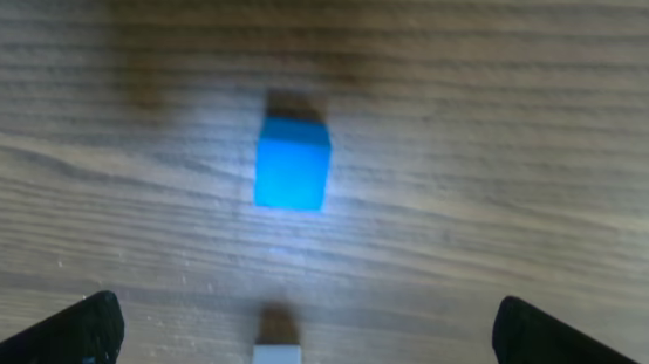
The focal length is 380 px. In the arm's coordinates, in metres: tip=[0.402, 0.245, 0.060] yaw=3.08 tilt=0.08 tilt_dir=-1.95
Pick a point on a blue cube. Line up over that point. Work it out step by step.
Blue cube: pixel (292, 164)
Spot straight below the gripper: (304, 192)
Error right in the picture ≈ -0.005 m
Error up in the picture ≈ 0.022 m
Picture right, in the arm's axes = (cos(yaw), sin(yaw)) = (cos(3.08), sin(3.08)) = (-0.998, 0.062)
Picture up, in the arm's axes = (-sin(yaw), cos(yaw)) = (-0.062, -0.998)
Move = error right · picture right + error up · picture up = -0.005 · (-0.998, 0.062) + 0.022 · (-0.062, -0.998) = (0.004, -0.022) m
New position = tip + move = (0.402, 0.245) + (0.004, -0.022) = (0.406, 0.223) m
Distance to move = √(0.004² + (-0.022)²) = 0.022 m
Lined up to begin with (within 0.02 m)? 0.022 ≥ 0.02, so no
